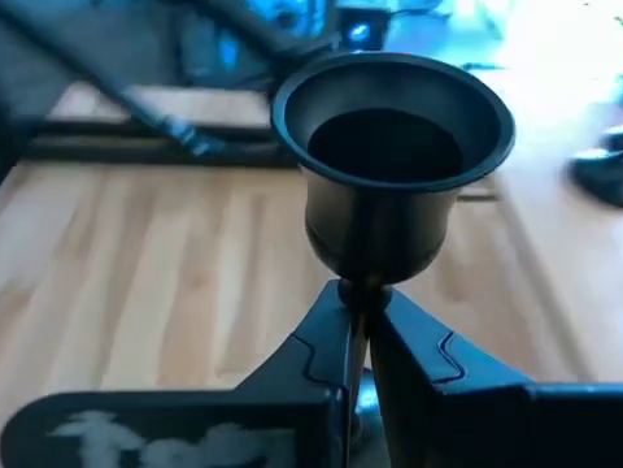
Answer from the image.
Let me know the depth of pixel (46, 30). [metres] 0.442
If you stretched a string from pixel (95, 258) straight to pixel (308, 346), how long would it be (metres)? 0.442
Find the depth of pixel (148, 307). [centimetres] 41.5
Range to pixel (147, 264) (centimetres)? 44.9
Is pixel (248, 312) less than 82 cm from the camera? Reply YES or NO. YES
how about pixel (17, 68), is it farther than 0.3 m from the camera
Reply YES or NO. YES
